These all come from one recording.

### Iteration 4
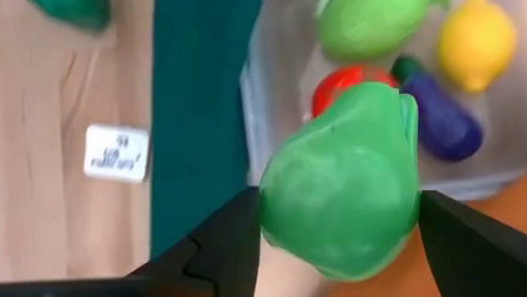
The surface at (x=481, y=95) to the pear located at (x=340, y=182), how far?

approximately 0.191 metres

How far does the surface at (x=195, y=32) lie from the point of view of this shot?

approximately 0.207 metres


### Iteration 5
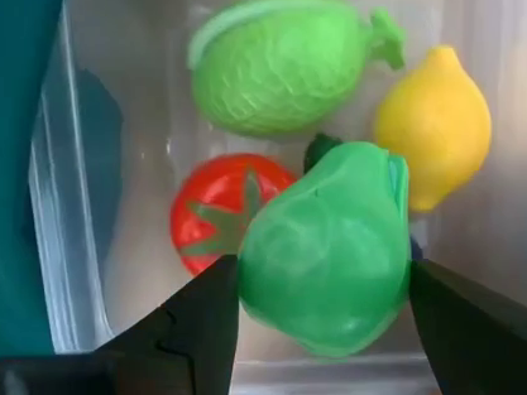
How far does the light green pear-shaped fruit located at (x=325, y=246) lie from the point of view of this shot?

approximately 0.099 metres

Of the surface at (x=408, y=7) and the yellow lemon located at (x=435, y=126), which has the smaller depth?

the yellow lemon located at (x=435, y=126)

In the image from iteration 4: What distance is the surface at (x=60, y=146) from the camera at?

approximately 0.294 metres


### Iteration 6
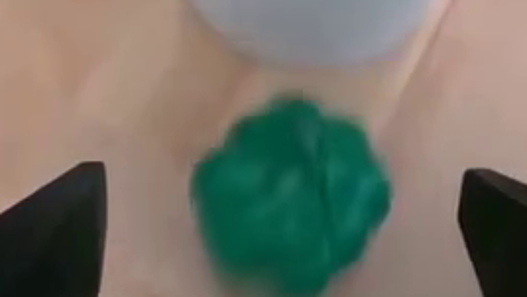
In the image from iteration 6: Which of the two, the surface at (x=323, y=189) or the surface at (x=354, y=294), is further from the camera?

the surface at (x=354, y=294)


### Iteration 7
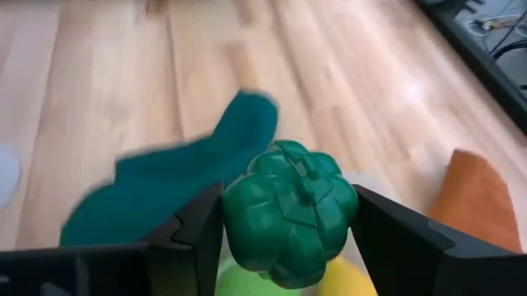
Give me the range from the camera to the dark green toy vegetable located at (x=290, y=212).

approximately 0.081 metres

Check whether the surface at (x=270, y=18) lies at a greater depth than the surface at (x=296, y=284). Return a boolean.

true

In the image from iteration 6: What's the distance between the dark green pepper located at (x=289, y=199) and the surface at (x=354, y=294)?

approximately 0.057 metres


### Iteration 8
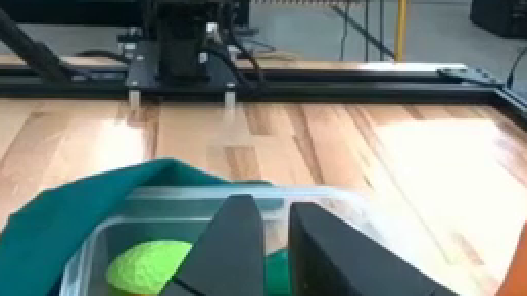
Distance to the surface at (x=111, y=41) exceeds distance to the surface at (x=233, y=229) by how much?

approximately 0.963 metres

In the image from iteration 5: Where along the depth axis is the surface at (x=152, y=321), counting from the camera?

approximately 0.070 metres

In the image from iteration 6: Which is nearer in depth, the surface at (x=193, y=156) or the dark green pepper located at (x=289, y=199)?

the dark green pepper located at (x=289, y=199)

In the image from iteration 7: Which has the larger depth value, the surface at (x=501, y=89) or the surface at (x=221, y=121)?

the surface at (x=501, y=89)

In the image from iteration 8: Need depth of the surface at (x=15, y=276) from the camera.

approximately 0.310 metres

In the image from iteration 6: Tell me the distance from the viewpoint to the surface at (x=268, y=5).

approximately 0.193 metres

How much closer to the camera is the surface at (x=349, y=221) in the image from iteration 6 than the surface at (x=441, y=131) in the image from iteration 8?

0.553 metres

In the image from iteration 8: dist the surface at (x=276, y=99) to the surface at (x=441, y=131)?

approximately 0.190 metres

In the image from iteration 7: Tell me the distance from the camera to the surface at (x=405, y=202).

approximately 0.260 metres

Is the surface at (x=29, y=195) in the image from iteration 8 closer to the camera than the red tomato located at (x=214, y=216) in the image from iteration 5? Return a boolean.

false

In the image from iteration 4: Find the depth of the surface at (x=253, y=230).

approximately 0.086 metres

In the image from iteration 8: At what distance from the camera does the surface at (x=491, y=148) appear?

approximately 0.667 metres

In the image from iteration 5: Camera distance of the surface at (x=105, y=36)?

approximately 0.191 metres

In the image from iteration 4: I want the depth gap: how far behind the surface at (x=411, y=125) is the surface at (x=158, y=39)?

approximately 0.118 metres

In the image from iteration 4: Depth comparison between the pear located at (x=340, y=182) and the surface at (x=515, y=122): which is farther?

the surface at (x=515, y=122)

